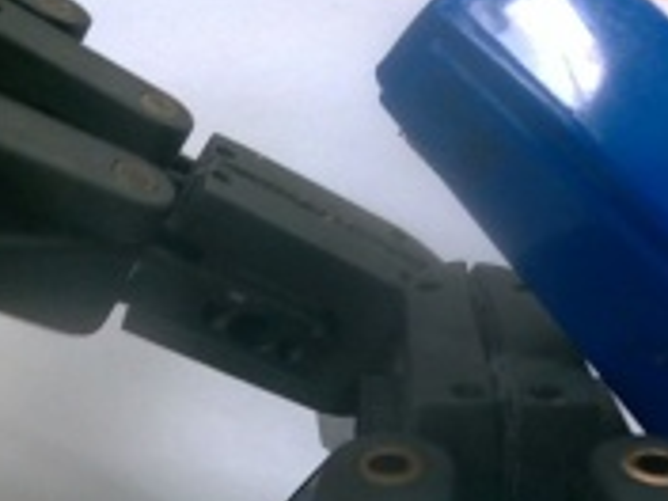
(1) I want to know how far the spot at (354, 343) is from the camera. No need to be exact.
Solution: The camera is 0.11 metres from the spot at (354, 343).
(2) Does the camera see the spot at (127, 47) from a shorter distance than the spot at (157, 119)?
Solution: no
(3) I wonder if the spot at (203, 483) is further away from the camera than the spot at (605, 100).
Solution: yes
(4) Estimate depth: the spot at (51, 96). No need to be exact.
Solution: That's 0.11 metres.
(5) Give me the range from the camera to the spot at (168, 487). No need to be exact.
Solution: Roughly 0.16 metres.
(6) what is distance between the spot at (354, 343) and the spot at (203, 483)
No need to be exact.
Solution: About 0.07 metres, straight-line.
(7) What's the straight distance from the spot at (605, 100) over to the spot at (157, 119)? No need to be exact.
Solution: approx 0.06 metres
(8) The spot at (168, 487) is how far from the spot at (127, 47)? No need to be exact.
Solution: Approximately 0.22 metres.
